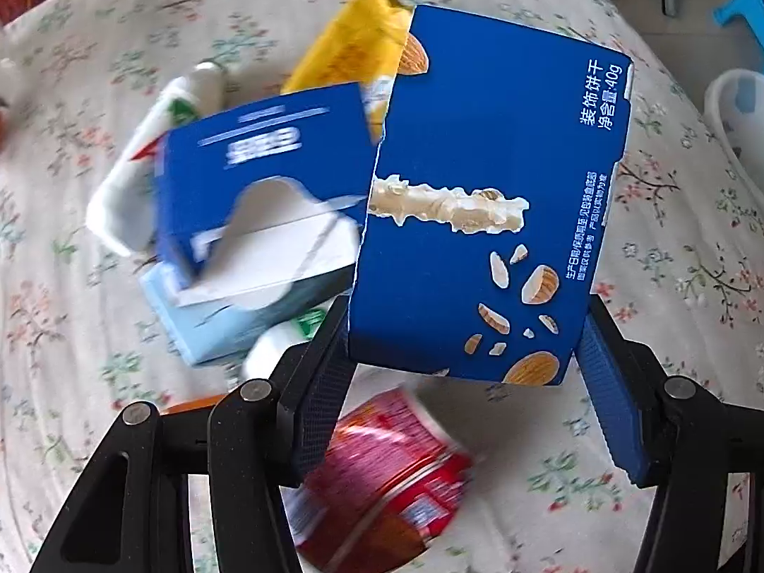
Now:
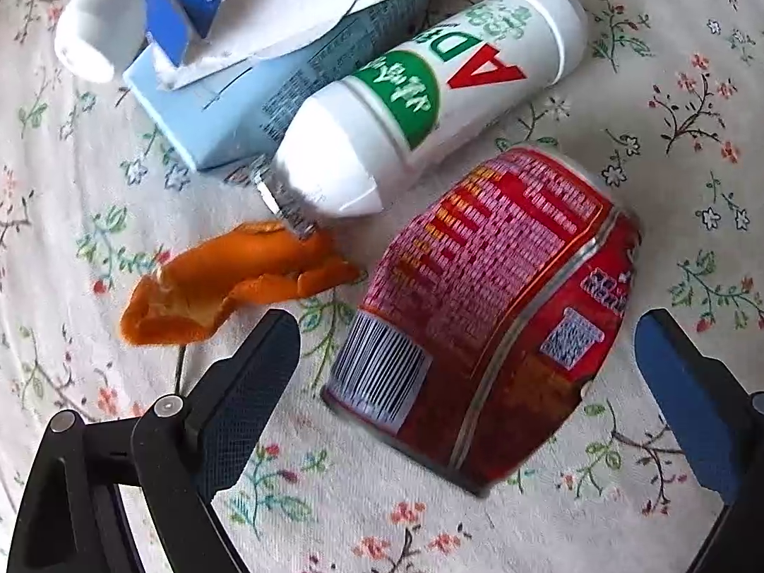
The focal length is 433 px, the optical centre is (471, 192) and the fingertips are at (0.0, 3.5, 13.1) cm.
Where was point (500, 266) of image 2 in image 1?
[374, 466]
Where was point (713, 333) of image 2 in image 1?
[564, 513]
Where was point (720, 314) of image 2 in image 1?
[573, 499]
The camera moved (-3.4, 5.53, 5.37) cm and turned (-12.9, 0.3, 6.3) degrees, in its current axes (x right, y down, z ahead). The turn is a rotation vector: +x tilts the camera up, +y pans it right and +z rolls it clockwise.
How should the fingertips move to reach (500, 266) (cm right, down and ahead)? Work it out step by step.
In image 1: (374, 466)
Lens distortion: too large to triangulate
Depth by eye ≈ 10.3 cm
Right of the camera = (x - centre x) · depth / focal length = (500 - 471) · 10.3 / 433 = 0.7 cm
Down from the camera = (y - centre y) · depth / focal length = (266 - 192) · 10.3 / 433 = 1.8 cm
From the fingertips = (right, down, depth) - fingertips = (0.7, 1.8, 10.3) - (0.0, 3.5, 13.1) = (0.7, -1.7, -2.8) cm
Between the fingers? no
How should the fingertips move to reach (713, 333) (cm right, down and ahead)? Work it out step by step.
In image 1: (564, 513)
Lens distortion: significant, but it mostly cancels in the depth
With the camera's turn undone = (564, 513) rotated by (12.9, -0.3, -6.3) degrees = (576, 372)
Parallax in x = 576 - 713 = -137 px
Pixels from centre = 576 - 471 = 105 px
Depth = (focal length · move right - pixels from centre · move ahead) / parallax = (433 · (-3.4) - 105 · 5.37) / (-137) = (-1472.2 - 563.85) / (-137) = -2036.05 / (-137) = 14.9 cm
Right of the camera ≈ 9.9 cm
Down from the camera ≈ 5.7 cm
From the fingertips = (right, down, depth) - fingertips = (9.9, 5.7, 14.9) - (0.0, 3.5, 13.1) = (9.9, 2.2, 1.8) cm
Between the fingers? no
